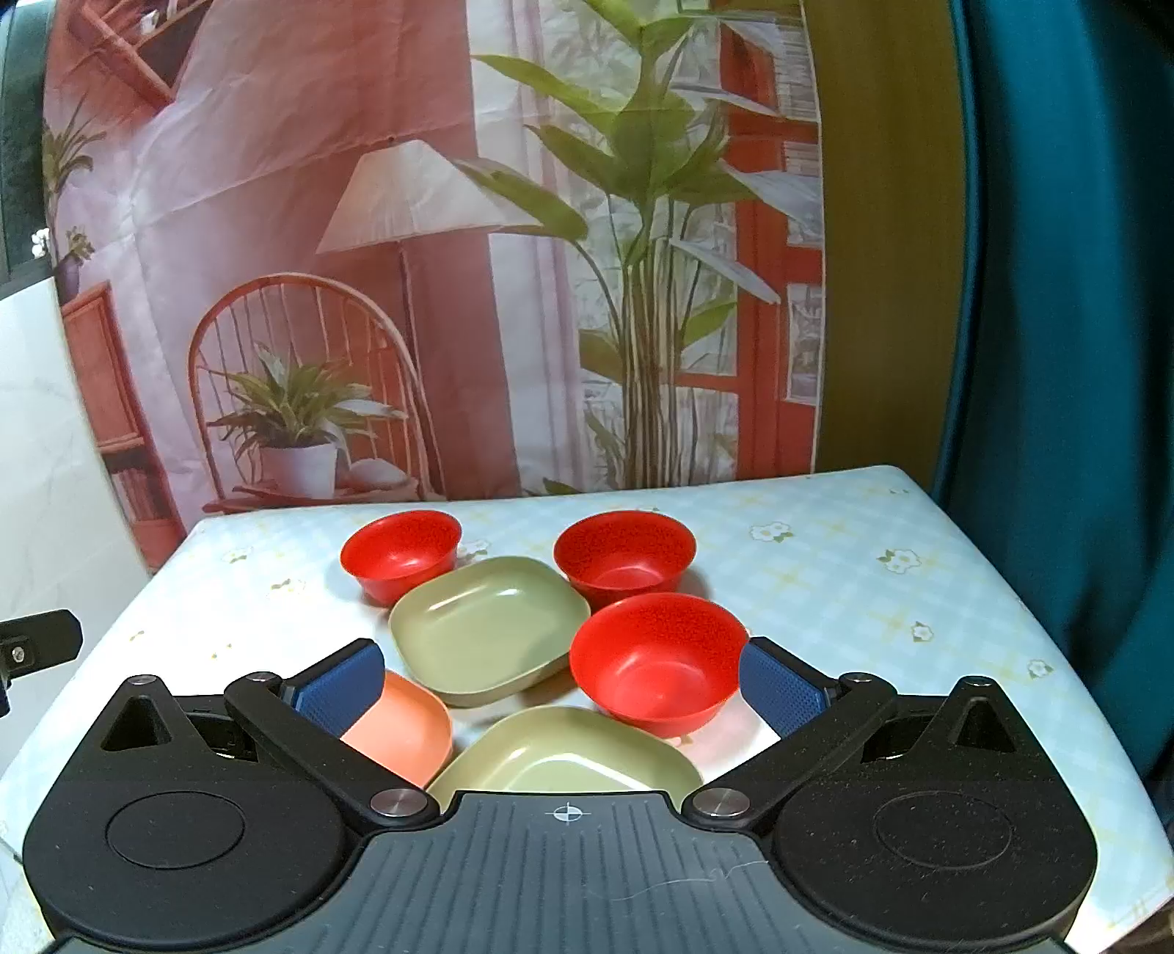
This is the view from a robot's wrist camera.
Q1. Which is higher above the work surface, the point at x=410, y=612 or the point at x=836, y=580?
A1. the point at x=410, y=612

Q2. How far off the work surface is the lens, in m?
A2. 0.296 m

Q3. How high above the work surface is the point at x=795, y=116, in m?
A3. 0.435 m

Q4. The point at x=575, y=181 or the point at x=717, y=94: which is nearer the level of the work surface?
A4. the point at x=575, y=181

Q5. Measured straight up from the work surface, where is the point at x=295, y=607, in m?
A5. 0.000 m

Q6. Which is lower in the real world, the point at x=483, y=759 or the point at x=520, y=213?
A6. the point at x=483, y=759

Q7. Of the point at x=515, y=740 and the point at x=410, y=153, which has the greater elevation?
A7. the point at x=410, y=153

